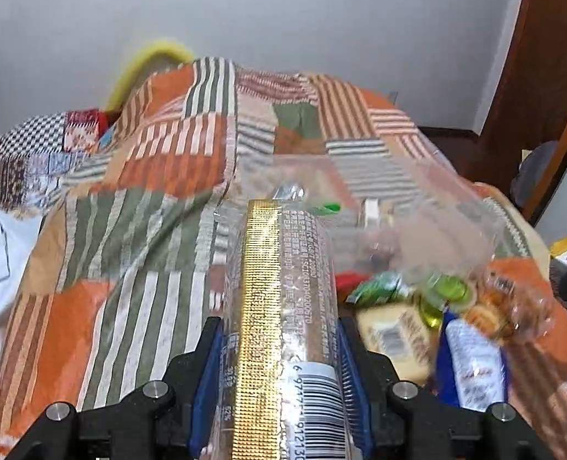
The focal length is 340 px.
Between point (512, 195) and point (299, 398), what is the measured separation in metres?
2.014

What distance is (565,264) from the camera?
6.47 inches

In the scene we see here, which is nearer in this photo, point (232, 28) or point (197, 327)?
point (197, 327)

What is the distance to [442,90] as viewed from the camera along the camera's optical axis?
74.10 inches

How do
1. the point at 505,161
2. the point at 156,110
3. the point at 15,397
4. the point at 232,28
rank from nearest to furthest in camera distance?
the point at 15,397 → the point at 156,110 → the point at 232,28 → the point at 505,161

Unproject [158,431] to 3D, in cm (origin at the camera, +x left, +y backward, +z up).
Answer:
(2.9, -6.4, -4.6)

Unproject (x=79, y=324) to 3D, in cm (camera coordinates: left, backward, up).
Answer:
(18.9, -26.3, -8.6)

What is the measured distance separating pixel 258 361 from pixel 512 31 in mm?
2524

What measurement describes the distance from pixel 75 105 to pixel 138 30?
0.460 meters

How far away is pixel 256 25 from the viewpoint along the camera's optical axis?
1.345 meters

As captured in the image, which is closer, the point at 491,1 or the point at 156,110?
the point at 156,110

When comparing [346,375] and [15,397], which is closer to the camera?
[346,375]

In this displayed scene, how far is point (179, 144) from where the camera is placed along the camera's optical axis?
53.4 centimetres

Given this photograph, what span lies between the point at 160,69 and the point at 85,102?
0.394 m

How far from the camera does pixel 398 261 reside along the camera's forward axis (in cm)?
32.4

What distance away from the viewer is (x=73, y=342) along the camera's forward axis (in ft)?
0.825

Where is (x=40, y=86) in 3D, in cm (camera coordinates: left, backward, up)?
(112.0, -115.4, 67.4)

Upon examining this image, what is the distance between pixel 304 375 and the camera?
8.4 centimetres

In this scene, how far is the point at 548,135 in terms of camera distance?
1.518m

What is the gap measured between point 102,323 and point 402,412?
275 mm

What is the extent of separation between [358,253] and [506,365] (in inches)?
6.90

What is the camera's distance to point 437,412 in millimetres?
65

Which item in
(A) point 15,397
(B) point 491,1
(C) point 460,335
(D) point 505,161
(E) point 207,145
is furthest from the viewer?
(D) point 505,161
